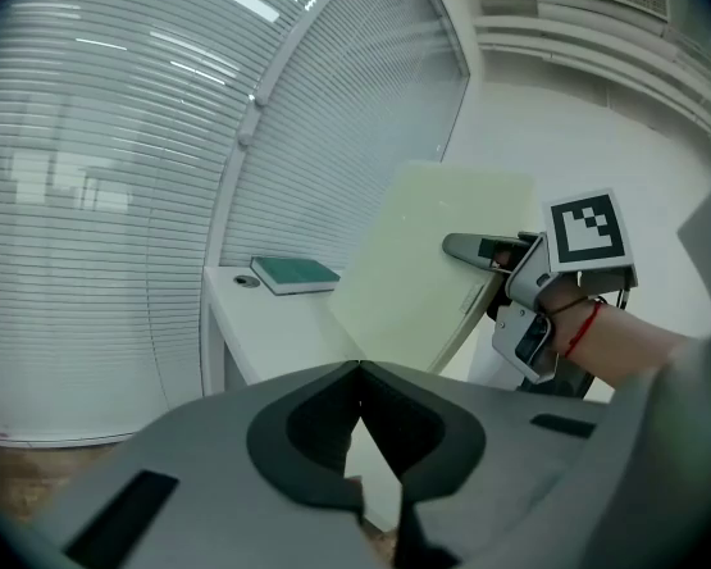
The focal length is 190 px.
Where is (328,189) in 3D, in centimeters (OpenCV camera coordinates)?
(-9.6, -33.2, 62.3)

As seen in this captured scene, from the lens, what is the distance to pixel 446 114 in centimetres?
87.6

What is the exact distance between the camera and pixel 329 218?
69.5 centimetres

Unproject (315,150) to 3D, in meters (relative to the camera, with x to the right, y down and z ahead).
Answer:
(-0.127, -0.416, 0.516)

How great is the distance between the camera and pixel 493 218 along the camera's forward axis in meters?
0.193

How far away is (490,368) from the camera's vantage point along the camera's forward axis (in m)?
1.155

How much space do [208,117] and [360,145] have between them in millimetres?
510

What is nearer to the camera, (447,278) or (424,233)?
(447,278)

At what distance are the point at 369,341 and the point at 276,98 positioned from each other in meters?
0.618

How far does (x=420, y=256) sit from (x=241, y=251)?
501mm

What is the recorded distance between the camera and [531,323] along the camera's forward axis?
0.129 m

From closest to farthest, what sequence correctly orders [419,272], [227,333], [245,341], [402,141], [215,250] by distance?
[419,272], [245,341], [227,333], [215,250], [402,141]

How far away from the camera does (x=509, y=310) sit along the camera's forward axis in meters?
0.154

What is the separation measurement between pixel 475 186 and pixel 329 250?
0.623 metres

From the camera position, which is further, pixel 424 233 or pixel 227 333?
pixel 227 333

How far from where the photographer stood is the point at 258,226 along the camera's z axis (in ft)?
1.701

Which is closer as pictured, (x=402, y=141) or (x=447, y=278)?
(x=447, y=278)

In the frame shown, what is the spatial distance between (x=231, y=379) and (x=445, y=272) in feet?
2.867

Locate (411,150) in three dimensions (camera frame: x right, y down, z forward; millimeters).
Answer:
(287, -677, 827)

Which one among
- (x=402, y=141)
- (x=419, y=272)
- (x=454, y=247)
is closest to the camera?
(x=454, y=247)

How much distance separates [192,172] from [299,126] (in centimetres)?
31.3

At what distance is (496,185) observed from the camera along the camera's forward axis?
0.191 m

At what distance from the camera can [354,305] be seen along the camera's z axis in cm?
34.3
